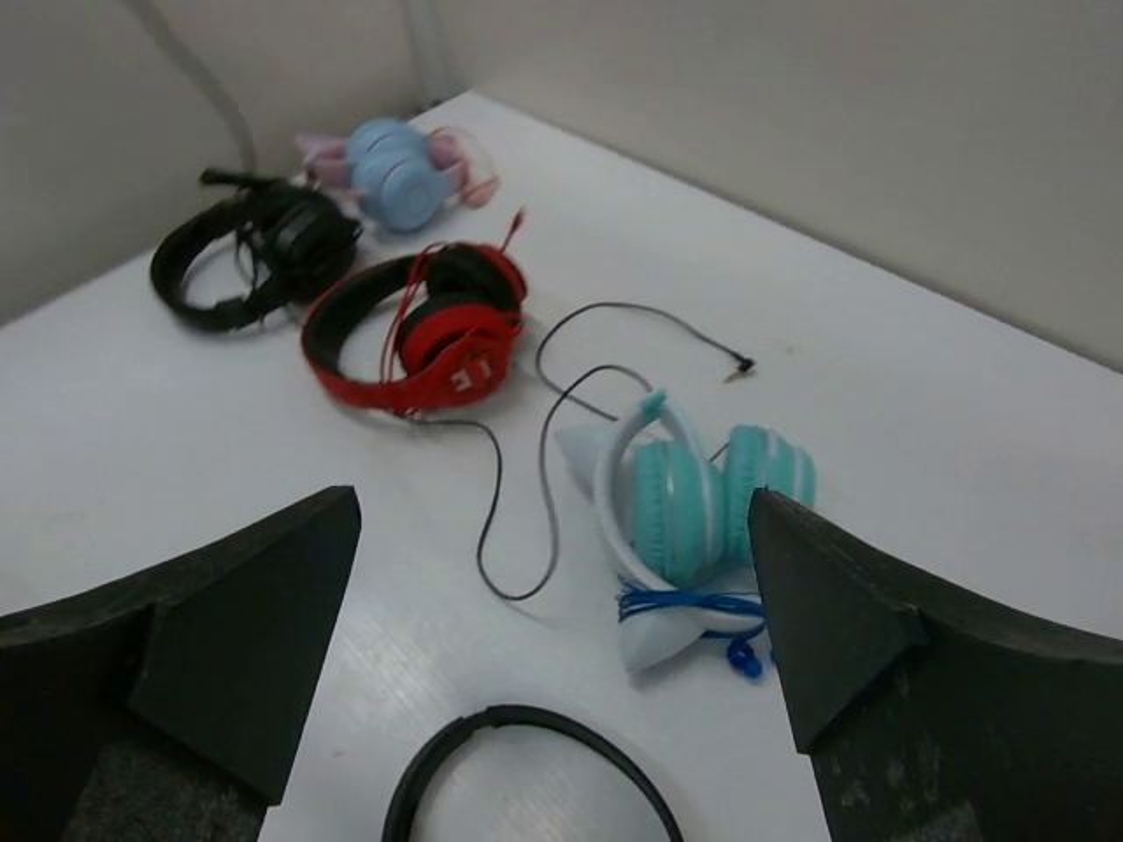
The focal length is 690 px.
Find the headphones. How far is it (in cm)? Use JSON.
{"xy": [293, 232], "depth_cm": 59.9}
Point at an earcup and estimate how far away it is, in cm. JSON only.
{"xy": [478, 271], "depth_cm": 53.3}
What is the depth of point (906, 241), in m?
0.602
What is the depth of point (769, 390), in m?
0.546
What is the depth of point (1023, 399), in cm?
52.7
